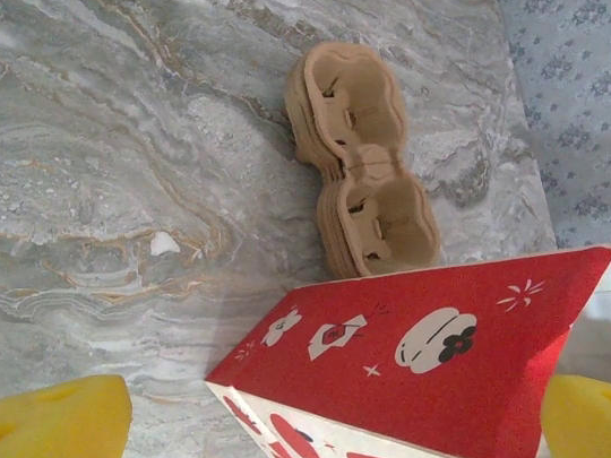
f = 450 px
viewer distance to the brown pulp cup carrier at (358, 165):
0.369 m
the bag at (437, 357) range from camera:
0.183 m
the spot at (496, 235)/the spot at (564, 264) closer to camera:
the spot at (564, 264)
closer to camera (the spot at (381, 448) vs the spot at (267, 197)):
the spot at (381, 448)
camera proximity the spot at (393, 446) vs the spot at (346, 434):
the spot at (393, 446)
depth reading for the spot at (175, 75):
0.370 m
